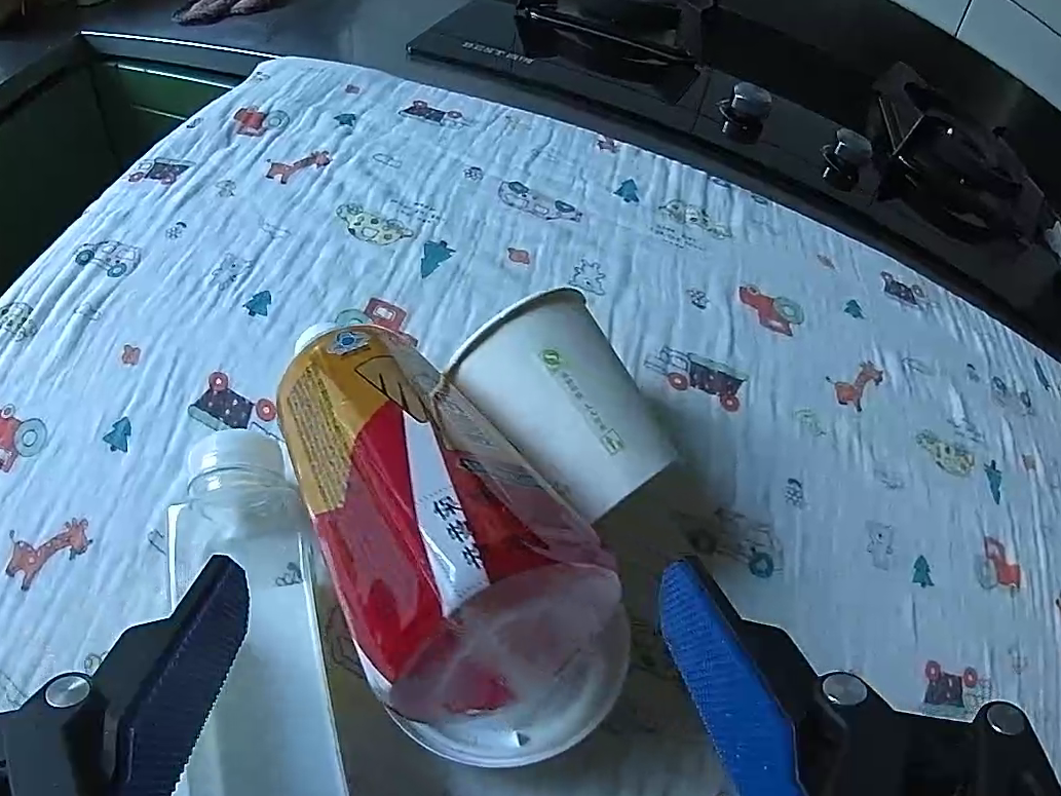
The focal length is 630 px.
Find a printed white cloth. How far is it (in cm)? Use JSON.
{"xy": [903, 494], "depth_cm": 27.6}
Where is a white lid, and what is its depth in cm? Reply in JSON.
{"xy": [235, 447], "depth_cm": 23.2}
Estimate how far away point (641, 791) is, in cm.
20.0
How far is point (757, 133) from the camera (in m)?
0.49
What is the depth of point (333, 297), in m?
0.33
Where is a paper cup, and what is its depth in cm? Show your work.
Pixel: (538, 369)
Edges: (498, 314), (628, 495)
Size in the image = √((628 − 498)² + (495 − 314)²) = 223 px
Real size ≈ 8.4 cm
Distance = focal length × real size ÷ size in the image = 630 × 8.4 ÷ 223 = 23.7 cm
